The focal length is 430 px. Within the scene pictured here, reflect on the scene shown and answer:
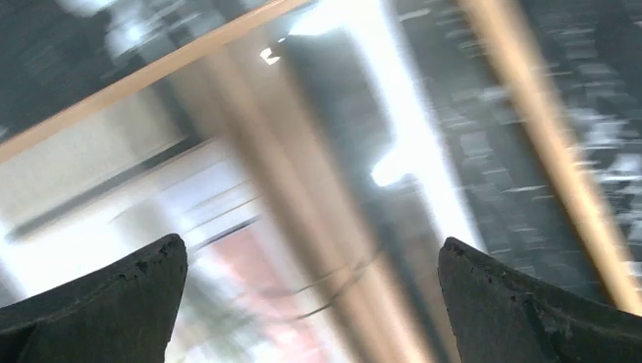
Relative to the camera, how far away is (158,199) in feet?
0.916

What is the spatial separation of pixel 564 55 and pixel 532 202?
99 mm

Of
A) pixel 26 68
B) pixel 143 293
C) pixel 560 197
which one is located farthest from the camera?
pixel 560 197

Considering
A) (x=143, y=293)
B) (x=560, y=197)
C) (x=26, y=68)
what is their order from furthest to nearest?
(x=560, y=197), (x=26, y=68), (x=143, y=293)

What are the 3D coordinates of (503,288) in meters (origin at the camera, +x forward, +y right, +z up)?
(0.097, 0.042, -0.025)

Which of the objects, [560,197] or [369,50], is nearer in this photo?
[369,50]

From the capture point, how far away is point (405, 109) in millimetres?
272

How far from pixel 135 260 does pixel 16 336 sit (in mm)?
49

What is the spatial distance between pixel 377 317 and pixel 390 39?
0.642 feet

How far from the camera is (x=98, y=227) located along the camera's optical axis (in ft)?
0.927

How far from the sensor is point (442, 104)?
0.900 feet

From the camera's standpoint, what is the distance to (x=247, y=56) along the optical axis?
0.843 ft

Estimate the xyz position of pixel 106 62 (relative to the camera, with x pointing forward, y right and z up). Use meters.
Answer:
(0.256, -0.130, 0.072)

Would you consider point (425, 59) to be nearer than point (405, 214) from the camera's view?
Yes

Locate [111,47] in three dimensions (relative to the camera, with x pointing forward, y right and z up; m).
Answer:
(0.254, -0.126, 0.080)

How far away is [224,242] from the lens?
291 mm

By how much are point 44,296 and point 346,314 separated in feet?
0.818

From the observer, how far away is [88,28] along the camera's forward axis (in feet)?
0.820

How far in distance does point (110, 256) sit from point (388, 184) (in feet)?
0.646

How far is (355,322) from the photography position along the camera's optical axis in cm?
31.5

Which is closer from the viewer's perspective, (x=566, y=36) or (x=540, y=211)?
(x=566, y=36)

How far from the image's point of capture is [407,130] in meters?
0.276

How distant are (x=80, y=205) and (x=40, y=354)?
23.7cm
